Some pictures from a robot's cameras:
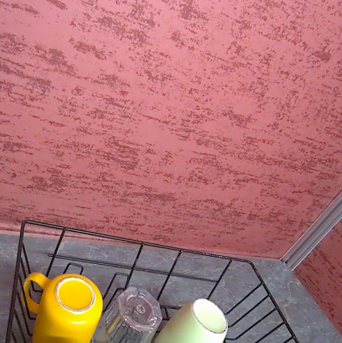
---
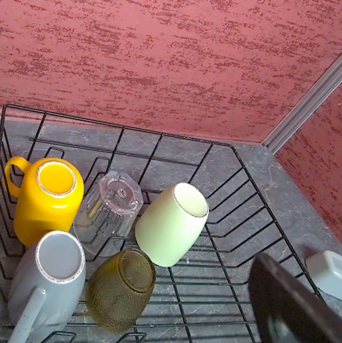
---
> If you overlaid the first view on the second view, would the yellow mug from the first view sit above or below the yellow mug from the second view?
below
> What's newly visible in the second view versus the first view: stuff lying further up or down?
down
